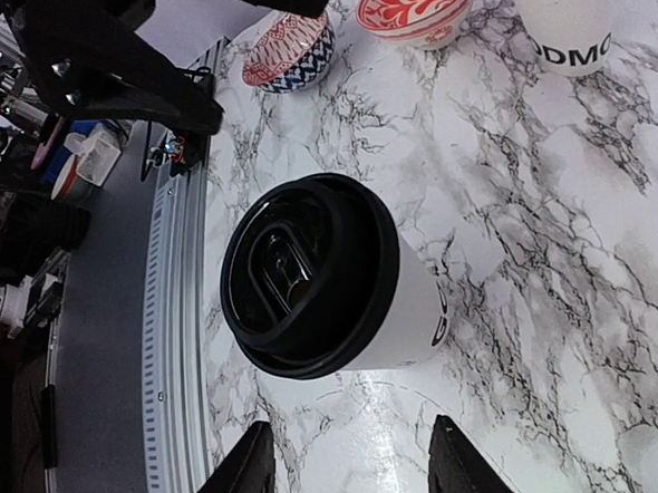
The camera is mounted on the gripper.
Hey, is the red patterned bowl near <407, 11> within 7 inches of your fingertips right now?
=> no
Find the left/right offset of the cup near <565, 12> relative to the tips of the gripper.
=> right 13.7 centimeters
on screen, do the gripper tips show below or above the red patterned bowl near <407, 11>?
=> below
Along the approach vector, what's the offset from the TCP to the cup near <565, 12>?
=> 16.8 centimeters
